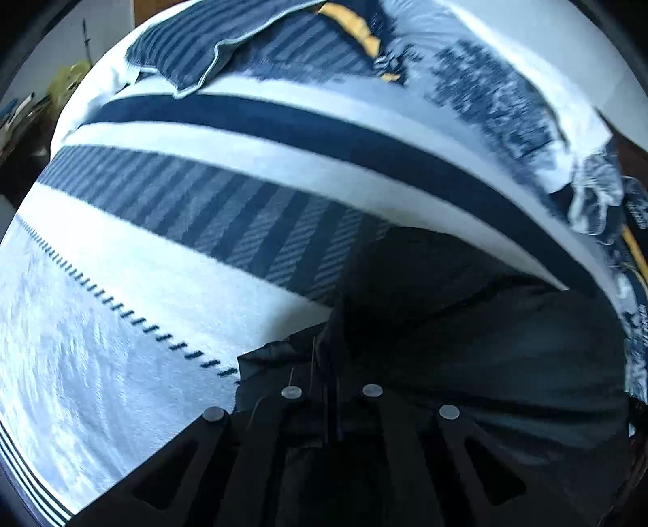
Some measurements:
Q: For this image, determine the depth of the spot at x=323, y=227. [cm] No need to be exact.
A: 19 cm from the camera.
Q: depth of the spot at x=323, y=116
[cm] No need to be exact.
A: It's 28 cm away.
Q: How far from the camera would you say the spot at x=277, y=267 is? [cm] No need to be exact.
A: The spot at x=277, y=267 sits about 17 cm away.
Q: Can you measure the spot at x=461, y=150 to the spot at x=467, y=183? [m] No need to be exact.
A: Roughly 0.10 m.
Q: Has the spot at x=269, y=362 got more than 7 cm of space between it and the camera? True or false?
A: True.
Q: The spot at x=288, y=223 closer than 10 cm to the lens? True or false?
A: False.
